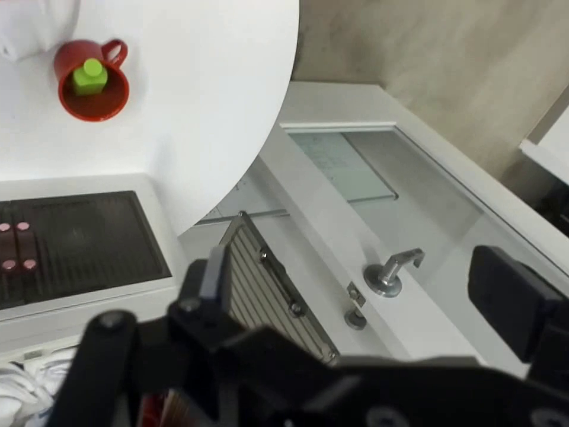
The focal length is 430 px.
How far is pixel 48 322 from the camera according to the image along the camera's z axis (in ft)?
1.763

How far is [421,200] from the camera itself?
1.656m

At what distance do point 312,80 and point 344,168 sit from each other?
512 mm

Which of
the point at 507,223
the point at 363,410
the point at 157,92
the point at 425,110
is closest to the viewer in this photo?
the point at 363,410

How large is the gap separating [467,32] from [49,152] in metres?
2.138

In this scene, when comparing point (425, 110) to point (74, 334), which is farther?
point (425, 110)

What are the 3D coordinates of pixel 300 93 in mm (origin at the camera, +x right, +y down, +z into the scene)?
(65, -508, 1852)

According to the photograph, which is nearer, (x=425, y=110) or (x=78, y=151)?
(x=78, y=151)

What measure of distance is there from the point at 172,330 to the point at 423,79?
7.863 feet

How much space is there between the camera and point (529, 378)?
8.8cm

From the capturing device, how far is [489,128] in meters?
2.918

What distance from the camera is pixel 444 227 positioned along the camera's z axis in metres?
1.563

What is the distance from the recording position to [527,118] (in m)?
3.074

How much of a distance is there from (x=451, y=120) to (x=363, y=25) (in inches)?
42.52

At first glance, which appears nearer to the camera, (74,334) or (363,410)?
(363,410)

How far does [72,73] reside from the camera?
1.796 ft

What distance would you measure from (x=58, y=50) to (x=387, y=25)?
1.666 meters

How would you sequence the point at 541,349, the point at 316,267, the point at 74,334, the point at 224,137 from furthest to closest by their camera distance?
the point at 316,267 → the point at 224,137 → the point at 74,334 → the point at 541,349

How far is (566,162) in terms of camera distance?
320.1 cm

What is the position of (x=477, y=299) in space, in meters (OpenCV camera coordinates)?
(0.068, 0.030, 0.157)

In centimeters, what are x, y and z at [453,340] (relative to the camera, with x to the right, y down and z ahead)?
(36.7, 27.6, 96.5)

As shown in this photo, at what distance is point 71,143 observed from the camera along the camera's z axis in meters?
0.667

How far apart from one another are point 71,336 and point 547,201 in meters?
4.272
